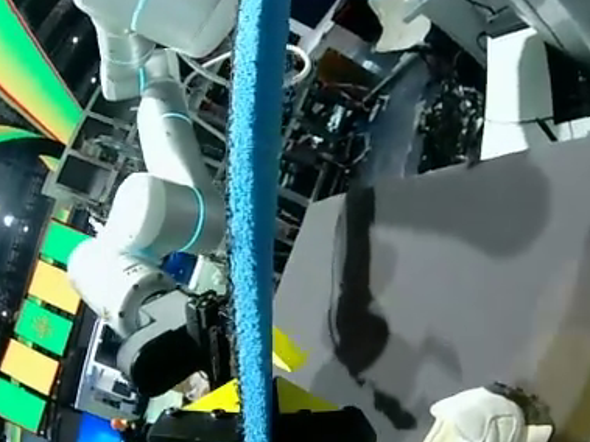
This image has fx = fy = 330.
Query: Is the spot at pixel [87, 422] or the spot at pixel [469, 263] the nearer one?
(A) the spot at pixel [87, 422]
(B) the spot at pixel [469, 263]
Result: B
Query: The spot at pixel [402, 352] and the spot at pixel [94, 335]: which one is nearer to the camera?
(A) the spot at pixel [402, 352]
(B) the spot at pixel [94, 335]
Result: A
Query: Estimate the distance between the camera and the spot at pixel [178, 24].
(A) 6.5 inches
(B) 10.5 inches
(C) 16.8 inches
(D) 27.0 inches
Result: B
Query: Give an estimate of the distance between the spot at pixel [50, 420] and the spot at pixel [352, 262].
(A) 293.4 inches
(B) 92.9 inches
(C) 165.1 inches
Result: A
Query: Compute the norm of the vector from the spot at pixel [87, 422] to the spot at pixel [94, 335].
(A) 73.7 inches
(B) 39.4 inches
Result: A
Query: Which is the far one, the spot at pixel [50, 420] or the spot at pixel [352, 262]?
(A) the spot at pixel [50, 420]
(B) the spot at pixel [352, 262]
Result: A
